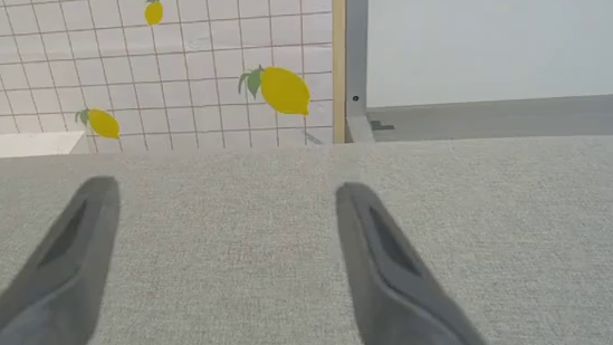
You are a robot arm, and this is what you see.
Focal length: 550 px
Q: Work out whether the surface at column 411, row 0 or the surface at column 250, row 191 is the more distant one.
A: That would be the surface at column 411, row 0.
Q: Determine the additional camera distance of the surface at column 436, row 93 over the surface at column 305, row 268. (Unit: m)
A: by 0.841m
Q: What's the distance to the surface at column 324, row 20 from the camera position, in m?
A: That's 0.874m.
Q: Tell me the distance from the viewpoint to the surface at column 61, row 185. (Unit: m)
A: The camera is 0.393m from the surface at column 61, row 185.
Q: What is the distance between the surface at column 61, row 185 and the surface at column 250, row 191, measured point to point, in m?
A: Around 0.146m.
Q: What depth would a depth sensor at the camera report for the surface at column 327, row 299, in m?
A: Maybe 0.288m.
